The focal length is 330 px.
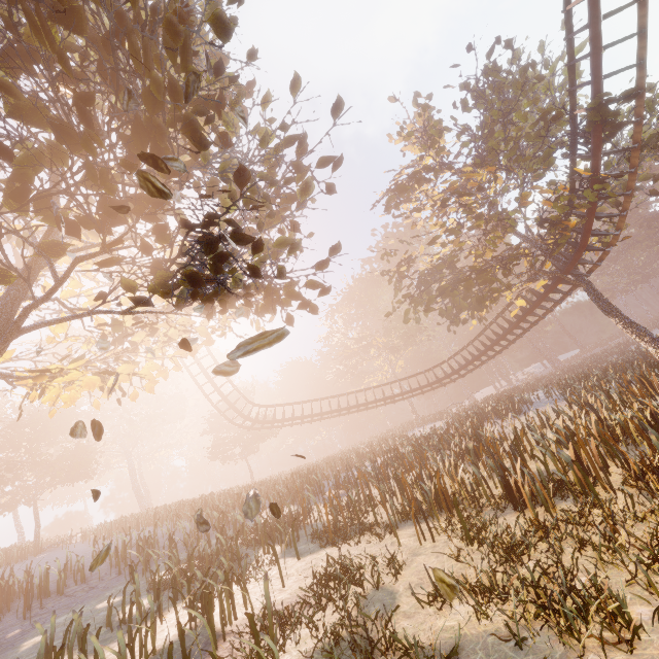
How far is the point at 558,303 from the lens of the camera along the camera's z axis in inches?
808

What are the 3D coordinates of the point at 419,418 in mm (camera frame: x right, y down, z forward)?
(13398, 13245, 49000)

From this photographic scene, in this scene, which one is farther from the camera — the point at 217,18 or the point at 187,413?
the point at 187,413

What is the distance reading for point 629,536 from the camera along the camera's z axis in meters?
4.77

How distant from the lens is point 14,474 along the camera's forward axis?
87.1 ft

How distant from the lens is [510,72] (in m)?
15.3

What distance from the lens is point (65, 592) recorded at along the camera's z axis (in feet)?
35.8

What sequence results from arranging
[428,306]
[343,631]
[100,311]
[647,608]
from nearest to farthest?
[647,608]
[343,631]
[100,311]
[428,306]

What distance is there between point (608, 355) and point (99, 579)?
5999cm

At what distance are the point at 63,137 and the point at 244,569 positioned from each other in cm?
793

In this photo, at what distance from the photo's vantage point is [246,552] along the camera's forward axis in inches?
407

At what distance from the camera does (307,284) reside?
840 cm

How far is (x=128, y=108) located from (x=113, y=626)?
33.7 feet

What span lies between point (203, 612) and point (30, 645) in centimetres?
476

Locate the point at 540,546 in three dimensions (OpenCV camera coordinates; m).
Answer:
(3.45, 3.56, 5.41)

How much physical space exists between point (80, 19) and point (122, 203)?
2.02 m

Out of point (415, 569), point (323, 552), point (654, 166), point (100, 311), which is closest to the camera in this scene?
point (415, 569)

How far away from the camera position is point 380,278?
53.1 m

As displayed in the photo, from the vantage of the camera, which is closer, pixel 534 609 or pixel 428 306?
pixel 534 609

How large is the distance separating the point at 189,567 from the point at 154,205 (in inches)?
368

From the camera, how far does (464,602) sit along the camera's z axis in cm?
457

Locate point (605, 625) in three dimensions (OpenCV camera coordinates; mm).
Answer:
(2825, 3025, 3367)

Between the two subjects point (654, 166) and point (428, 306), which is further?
point (654, 166)
